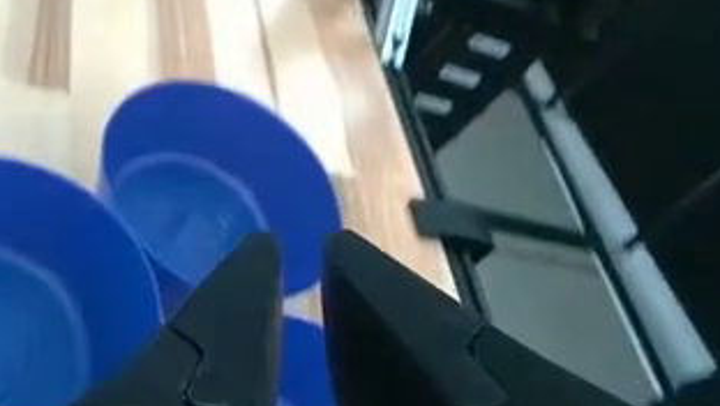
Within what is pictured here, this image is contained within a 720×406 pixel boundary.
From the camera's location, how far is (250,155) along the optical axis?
15.74 inches

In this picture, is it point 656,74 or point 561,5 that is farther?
point 656,74

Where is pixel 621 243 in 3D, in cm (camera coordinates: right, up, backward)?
(79.2, -11.7, -247.8)

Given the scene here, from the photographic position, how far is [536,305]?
2103 millimetres

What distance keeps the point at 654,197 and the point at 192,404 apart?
8.287 feet

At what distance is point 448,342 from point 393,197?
1.359ft

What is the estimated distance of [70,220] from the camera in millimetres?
299

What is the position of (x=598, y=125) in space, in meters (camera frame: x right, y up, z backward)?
(0.774, 0.262, -2.610)

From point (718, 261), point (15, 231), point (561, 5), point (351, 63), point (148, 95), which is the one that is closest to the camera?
point (15, 231)

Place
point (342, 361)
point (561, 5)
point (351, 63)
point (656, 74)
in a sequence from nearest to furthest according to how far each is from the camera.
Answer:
point (342, 361), point (351, 63), point (561, 5), point (656, 74)

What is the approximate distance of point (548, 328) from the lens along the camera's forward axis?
2.074 metres

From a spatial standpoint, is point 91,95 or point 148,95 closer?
point 148,95

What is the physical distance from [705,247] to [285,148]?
213.2 cm

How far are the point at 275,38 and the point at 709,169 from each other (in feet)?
6.701

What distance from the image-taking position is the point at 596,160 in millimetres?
2595

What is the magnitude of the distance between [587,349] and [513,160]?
64.8cm

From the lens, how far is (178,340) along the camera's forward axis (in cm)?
7.1

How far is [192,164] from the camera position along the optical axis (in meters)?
0.397

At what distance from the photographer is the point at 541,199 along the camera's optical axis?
2.439 m

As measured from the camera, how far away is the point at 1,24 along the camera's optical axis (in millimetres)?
380

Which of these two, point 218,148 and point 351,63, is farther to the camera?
point 351,63

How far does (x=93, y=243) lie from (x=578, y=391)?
0.267 meters

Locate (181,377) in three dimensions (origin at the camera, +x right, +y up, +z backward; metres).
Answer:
(-0.015, -0.015, -0.064)
